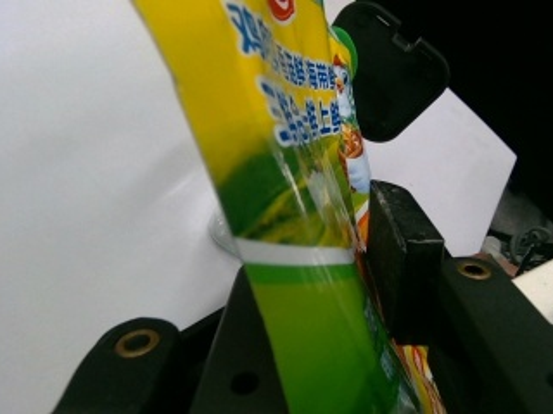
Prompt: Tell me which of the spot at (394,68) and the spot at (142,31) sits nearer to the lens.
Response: the spot at (394,68)

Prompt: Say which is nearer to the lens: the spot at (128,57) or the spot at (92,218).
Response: the spot at (92,218)

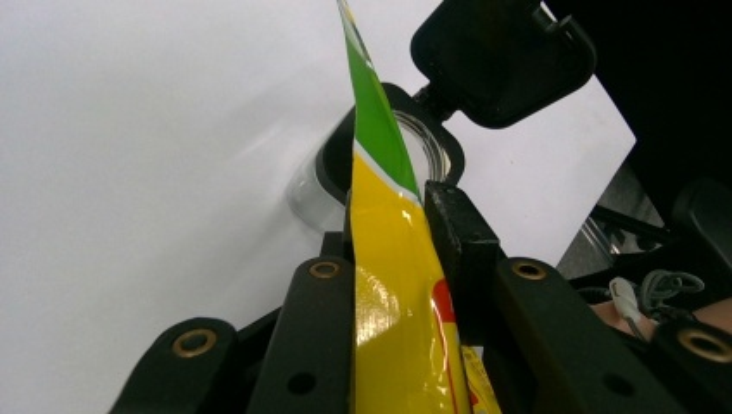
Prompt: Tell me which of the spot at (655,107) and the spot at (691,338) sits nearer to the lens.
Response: the spot at (691,338)

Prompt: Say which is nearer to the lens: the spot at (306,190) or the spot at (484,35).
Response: the spot at (484,35)

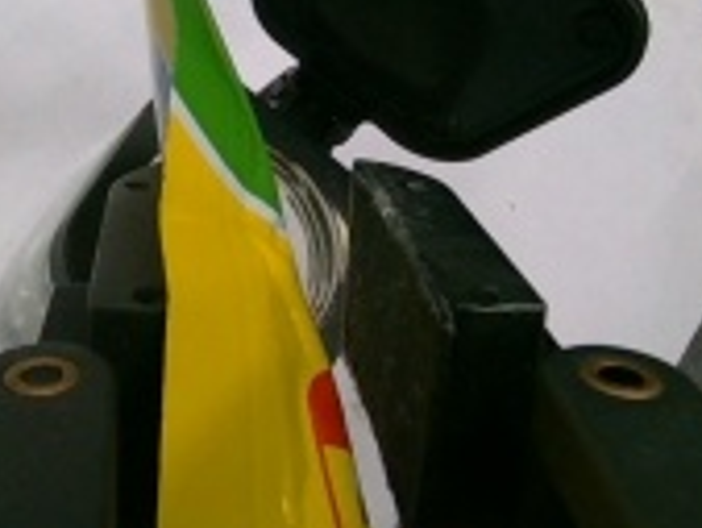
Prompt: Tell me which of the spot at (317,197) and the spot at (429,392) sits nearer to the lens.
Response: the spot at (429,392)

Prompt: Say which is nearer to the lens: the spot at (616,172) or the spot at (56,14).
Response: the spot at (56,14)

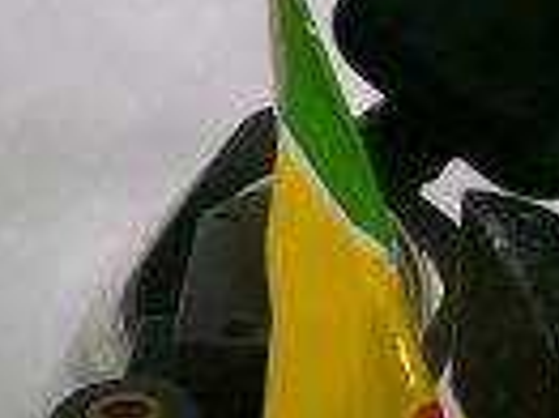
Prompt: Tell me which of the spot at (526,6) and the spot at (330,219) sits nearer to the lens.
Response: the spot at (330,219)

